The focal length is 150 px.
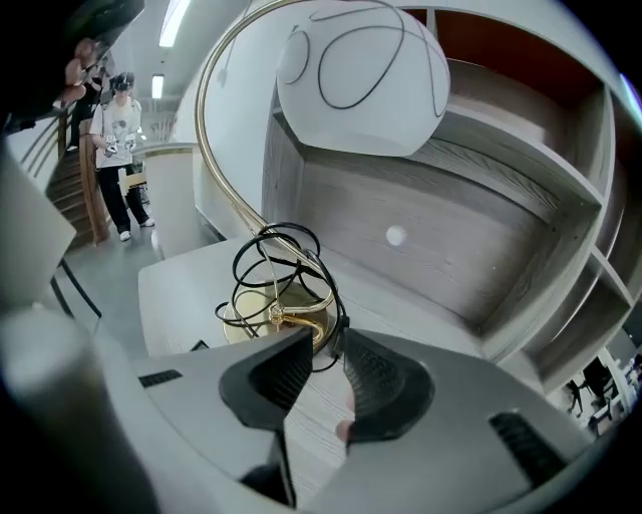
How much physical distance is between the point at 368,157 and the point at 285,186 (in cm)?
22.8

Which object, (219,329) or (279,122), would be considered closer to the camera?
(219,329)

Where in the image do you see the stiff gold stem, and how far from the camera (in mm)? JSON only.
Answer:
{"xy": [206, 150], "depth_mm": 96}

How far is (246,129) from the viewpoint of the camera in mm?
553

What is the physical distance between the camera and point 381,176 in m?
0.311

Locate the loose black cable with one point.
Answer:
[285, 266]

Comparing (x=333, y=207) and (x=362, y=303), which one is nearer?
(x=362, y=303)

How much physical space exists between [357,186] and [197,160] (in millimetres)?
1591

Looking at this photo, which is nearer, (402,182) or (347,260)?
(402,182)

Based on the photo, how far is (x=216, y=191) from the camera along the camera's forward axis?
0.951m

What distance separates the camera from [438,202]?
10.20 inches

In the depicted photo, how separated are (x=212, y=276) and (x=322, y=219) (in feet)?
1.039

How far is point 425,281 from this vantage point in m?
0.321

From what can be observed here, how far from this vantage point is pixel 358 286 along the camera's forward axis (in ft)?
1.093

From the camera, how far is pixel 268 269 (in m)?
0.321

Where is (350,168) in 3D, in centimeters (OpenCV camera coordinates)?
(6.4, -21.5, 34.3)

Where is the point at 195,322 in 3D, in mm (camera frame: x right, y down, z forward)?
(-193, 100, 175)

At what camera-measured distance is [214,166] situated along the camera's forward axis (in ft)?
0.344

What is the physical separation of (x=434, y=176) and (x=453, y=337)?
330 mm
